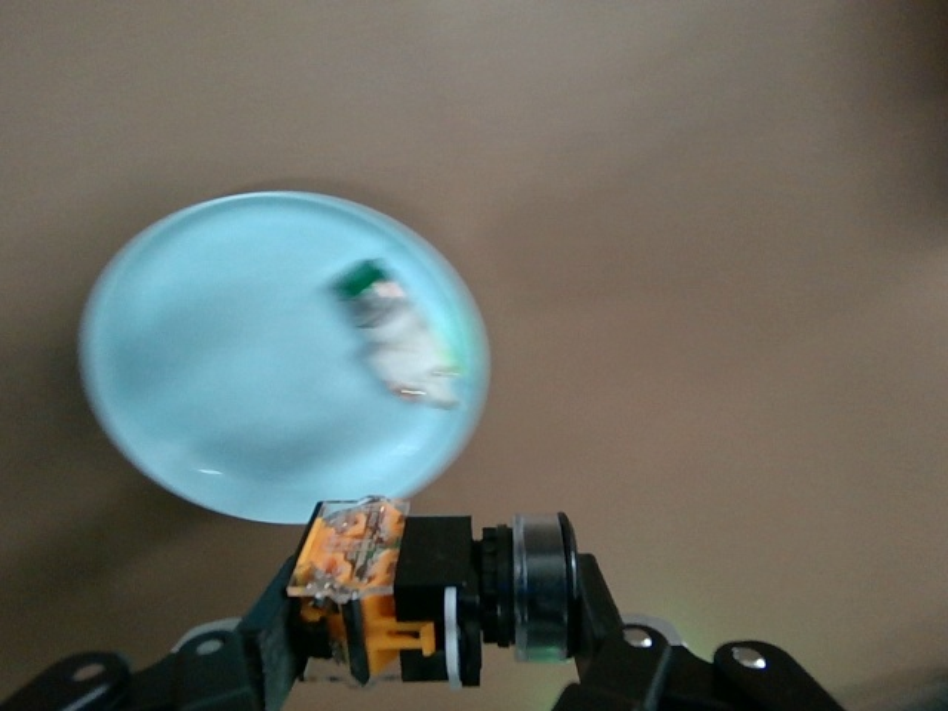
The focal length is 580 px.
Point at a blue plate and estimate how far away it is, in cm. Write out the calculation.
Position in the image: (228, 378)
Edges: (92, 403), (474, 306)
Size in the image = sqrt((474 - 92)^2 + (403 - 306)^2) = 394 px
Physical size: about 19.3 cm
Distance = focal length * physical size / size in the image = 580 * 19.3 / 394 = 28.4 cm
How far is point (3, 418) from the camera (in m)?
0.285
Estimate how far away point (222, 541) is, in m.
0.345
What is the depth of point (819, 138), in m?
0.295
